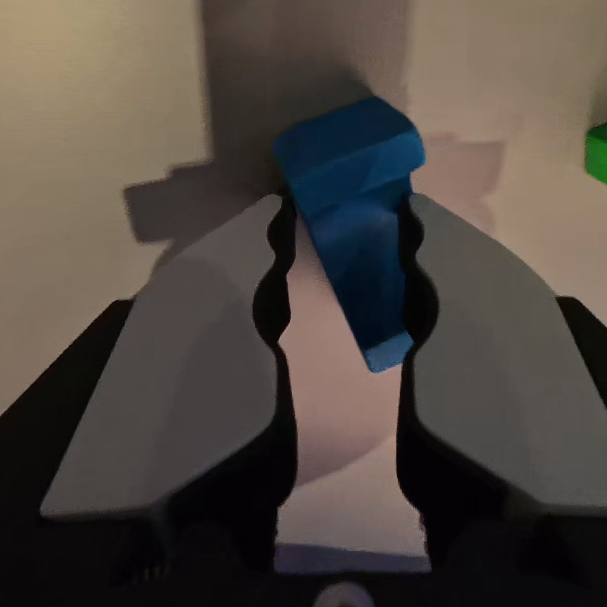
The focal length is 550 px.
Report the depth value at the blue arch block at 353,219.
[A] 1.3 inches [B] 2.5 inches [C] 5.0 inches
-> C
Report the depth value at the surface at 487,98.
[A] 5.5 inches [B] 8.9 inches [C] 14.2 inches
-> A
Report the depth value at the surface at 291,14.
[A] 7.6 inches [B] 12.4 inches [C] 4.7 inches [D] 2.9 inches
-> C
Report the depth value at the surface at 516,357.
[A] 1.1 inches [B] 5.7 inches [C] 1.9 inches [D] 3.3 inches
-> D
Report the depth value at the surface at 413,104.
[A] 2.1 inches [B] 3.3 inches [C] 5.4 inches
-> C
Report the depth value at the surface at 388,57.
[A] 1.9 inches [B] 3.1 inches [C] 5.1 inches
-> C
